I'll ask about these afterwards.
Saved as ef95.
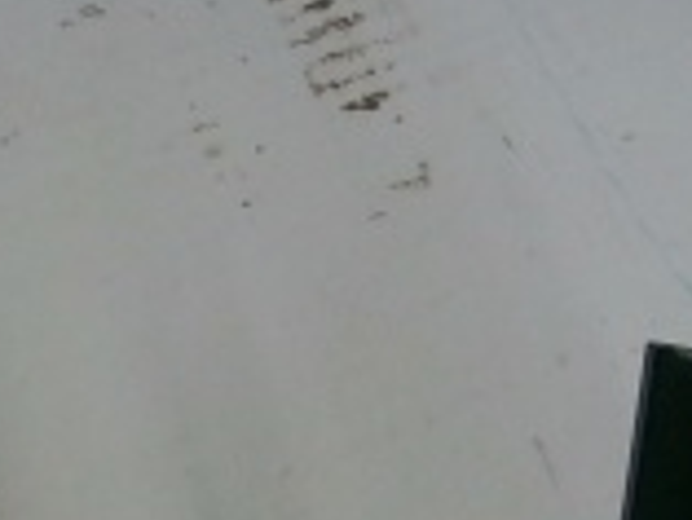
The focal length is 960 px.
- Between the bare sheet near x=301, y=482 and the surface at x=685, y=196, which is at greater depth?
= surface at x=685, y=196
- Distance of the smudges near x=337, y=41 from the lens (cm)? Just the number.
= 34.0
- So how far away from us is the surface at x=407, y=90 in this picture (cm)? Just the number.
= 33.2
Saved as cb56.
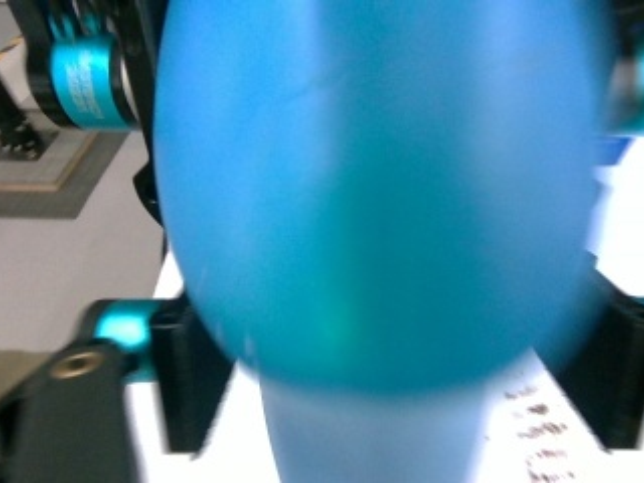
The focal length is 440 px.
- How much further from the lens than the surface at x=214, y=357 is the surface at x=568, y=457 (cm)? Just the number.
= 14.7
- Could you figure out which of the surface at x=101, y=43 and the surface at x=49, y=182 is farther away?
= surface at x=49, y=182
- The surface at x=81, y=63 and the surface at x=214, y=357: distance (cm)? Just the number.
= 5.7
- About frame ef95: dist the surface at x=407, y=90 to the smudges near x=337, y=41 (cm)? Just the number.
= 3.1
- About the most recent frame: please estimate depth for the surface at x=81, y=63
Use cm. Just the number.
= 7.9
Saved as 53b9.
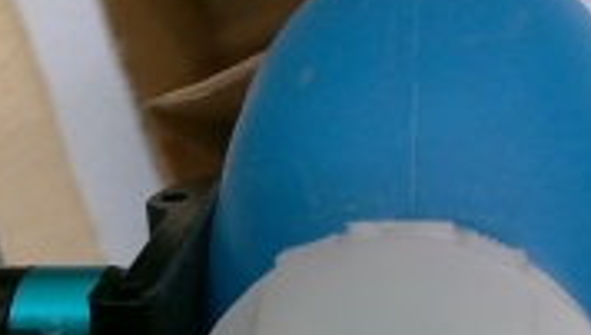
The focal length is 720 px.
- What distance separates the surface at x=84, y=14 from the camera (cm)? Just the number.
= 49.1
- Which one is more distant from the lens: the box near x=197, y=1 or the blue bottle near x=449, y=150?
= box
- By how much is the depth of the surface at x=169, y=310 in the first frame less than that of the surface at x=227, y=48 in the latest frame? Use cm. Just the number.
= 16.8
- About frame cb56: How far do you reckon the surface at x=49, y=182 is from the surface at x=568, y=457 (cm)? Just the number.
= 150.5
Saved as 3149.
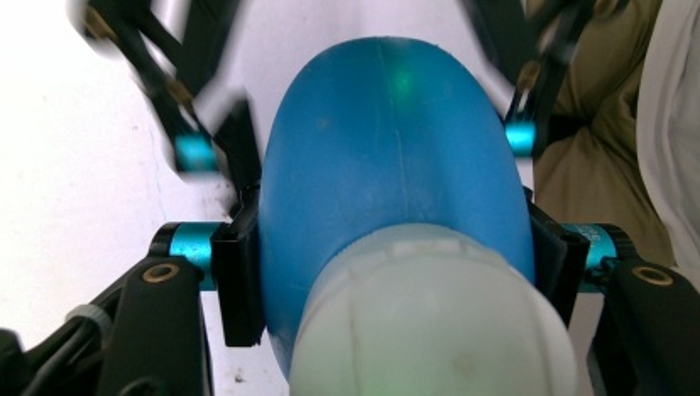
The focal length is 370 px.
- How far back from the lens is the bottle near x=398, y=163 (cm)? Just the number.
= 7.5
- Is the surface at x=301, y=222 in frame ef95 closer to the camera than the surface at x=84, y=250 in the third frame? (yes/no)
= yes
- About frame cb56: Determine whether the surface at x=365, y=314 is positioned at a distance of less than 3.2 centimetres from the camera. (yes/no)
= no
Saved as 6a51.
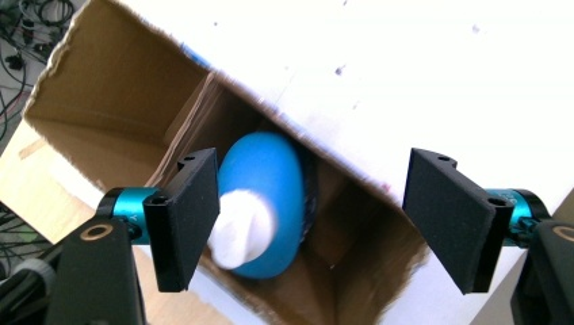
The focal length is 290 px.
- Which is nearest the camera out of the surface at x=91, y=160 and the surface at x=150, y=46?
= surface at x=91, y=160
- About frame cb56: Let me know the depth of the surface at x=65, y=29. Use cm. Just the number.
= 7.8
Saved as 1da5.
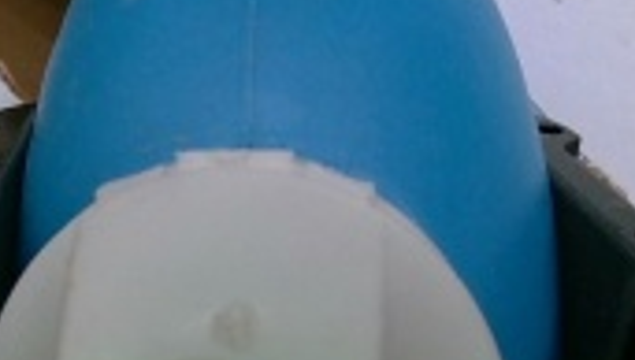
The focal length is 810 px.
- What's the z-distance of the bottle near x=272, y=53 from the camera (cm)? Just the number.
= 8.1
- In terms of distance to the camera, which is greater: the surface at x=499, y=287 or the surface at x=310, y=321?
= surface at x=499, y=287
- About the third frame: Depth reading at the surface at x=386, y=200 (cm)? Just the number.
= 7.5
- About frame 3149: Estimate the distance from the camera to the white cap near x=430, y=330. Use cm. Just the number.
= 5.5
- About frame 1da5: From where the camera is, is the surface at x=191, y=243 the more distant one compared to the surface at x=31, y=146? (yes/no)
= no
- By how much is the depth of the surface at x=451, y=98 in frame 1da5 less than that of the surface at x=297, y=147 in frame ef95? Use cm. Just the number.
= 23.0
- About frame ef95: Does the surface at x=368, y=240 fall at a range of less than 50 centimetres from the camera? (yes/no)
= yes
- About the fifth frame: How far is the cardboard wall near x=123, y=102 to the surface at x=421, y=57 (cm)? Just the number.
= 29.3
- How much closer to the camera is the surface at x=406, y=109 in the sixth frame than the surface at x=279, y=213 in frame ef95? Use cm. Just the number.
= 22.1
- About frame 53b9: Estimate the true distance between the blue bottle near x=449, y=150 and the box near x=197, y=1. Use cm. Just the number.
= 37.8
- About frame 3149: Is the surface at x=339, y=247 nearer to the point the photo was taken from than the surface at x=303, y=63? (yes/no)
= yes
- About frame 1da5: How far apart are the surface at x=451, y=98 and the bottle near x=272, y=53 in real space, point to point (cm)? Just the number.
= 1.9
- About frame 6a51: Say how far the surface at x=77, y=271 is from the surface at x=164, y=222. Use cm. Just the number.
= 2.0
